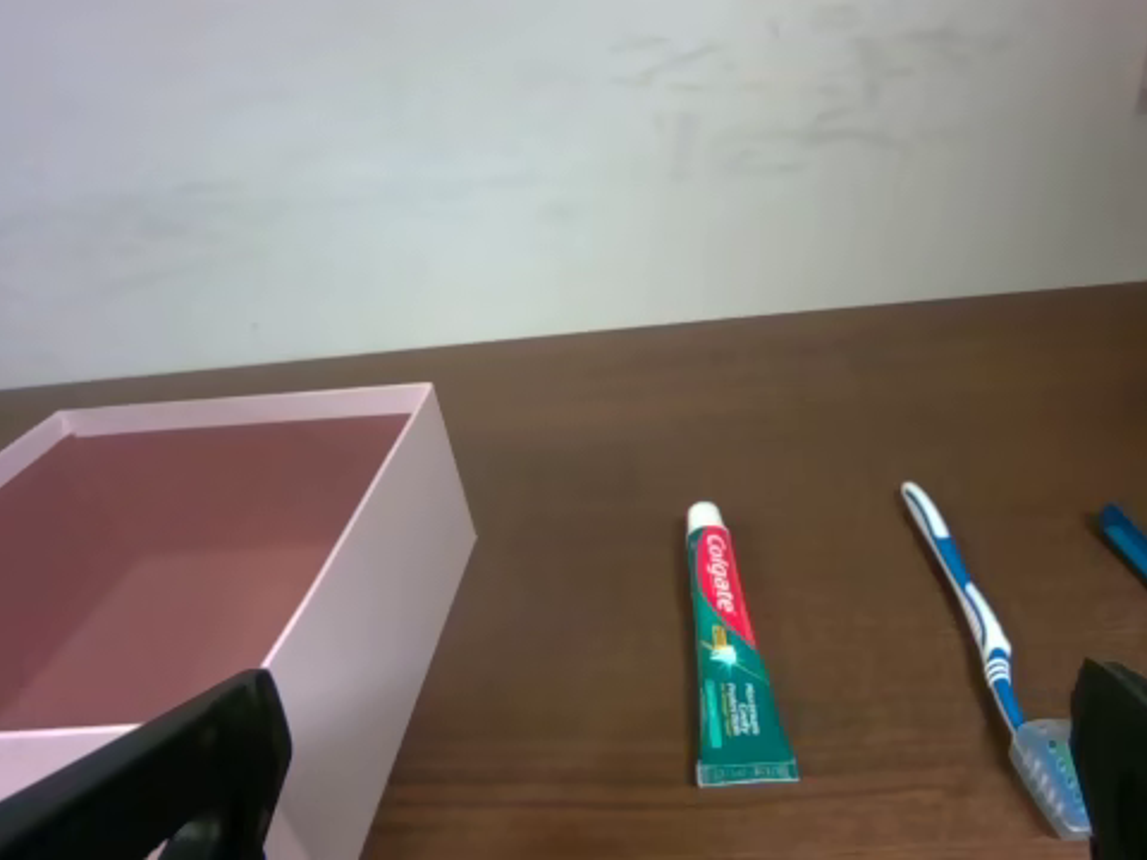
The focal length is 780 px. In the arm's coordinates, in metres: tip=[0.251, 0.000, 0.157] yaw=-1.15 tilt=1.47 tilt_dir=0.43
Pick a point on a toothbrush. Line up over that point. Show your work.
Toothbrush: at (1055, 760)
Going straight down, the gripper lands: below the picture
Offset right in the picture: about 0.045 m
Offset up in the picture: about -0.008 m, after correcting for the viewing angle (in raw pixels, the point is above the landing spot)
Picture right, in the arm's axes = (cos(yaw), sin(yaw)) = (cos(-1.15), sin(-1.15)) = (0.408, -0.913)
Picture up, in the arm's axes = (-sin(yaw), cos(yaw)) = (0.913, 0.408)
Move = offset right * picture right + offset up * picture up = 0.045 * (0.408, -0.913) + (-0.008) * (0.913, 0.408) = (0.011, -0.044) m
Target = tip + move = (0.251, 0.000) + (0.011, -0.044) = (0.262, -0.044) m
Distance to move = sqrt(0.011^2 + (-0.044)^2) = 0.045 m
Lined up before moving (within 0.02 m)? 0.045 >= 0.02, so no
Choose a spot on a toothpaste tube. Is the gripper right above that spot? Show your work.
Toothpaste tube: at (746, 751)
Going straight down, the gripper lands: below the picture
Offset right in the picture: about 0.014 m
Offset up in the picture: about 0.111 m
Picture right, in the arm's axes = (cos(yaw), sin(yaw)) = (cos(-1.15), sin(-1.15)) = (0.408, -0.913)
Picture up, in the arm's axes = (-sin(yaw), cos(yaw)) = (0.913, 0.408)
Move = offset right * picture right + offset up * picture up = 0.014 * (0.408, -0.913) + 0.111 * (0.913, 0.408) = (0.107, 0.033) m
Target = tip + move = (0.251, 0.000) + (0.107, 0.033) = (0.358, 0.033) m
Distance to move = sqrt(0.107^2 + 0.033^2) = 0.112 m
Lined up (within 0.02 m)? 0.112 >= 0.02, so no
